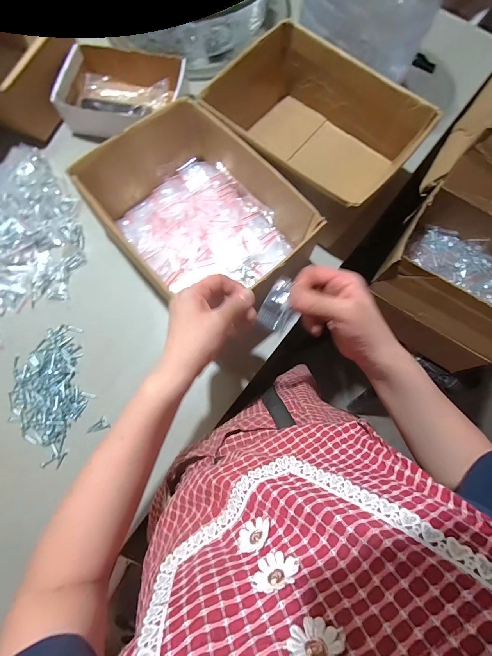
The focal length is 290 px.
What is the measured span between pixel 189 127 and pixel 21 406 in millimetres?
558

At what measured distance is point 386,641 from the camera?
0.140 m

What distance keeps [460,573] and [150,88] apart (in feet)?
2.760

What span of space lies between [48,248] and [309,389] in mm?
540

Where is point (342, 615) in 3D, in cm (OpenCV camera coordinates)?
(5.1, 15.3, 15.2)

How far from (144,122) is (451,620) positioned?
0.635 metres

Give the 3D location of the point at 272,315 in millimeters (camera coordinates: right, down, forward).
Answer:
(31, -15, 335)

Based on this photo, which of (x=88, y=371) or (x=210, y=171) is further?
(x=210, y=171)

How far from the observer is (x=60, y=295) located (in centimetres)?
52.1

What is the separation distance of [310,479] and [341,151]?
61.3 cm

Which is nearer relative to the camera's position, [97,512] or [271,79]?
[97,512]

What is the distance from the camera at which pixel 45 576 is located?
24.6cm

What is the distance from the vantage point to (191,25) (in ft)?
2.035

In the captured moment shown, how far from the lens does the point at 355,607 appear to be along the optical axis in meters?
0.154

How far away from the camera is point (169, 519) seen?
28.2 cm

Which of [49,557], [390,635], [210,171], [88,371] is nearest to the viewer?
[390,635]

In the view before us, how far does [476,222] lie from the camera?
24.83 inches

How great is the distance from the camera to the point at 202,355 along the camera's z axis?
0.283 metres

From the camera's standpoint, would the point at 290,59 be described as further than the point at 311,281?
Yes

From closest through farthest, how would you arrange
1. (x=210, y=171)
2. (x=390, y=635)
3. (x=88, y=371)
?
(x=390, y=635), (x=88, y=371), (x=210, y=171)

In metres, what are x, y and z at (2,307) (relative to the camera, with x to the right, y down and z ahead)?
(-0.433, -0.036, 0.509)

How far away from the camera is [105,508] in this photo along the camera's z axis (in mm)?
268

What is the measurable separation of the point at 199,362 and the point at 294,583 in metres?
0.180
